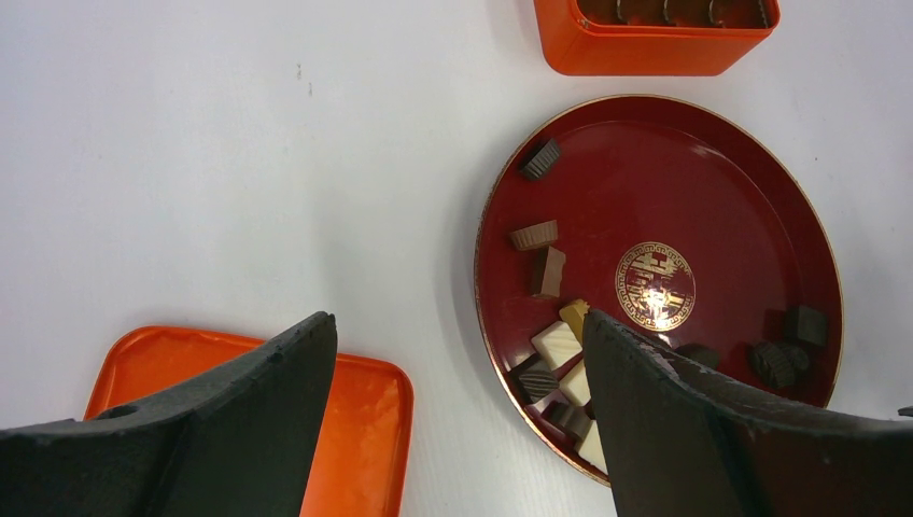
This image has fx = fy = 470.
Operator: If the robot picked up the orange lid, would it need to carry it left or right to reach the red plate near (666, 189)?
(A) right
(B) left
Robot: (A)
Operator: Quick one: in the image, is the red plate near (666, 189) down or up from the round tan emblem?
(A) up
(B) down
Robot: (A)
Operator: In image coordinates, is the round tan emblem located right or left of the orange lid?
(A) right
(B) left
Robot: (A)
Operator: How should the chocolate near (549, 259) be displaced, using the camera's left/right, up/down and forward/back directions, so that it sits where the round tan emblem near (655, 277) is?
(A) 9 centimeters right, then 1 centimeter down, then 3 centimeters forward
(B) 9 centimeters left, then 1 centimeter down, then 3 centimeters forward
Robot: (A)
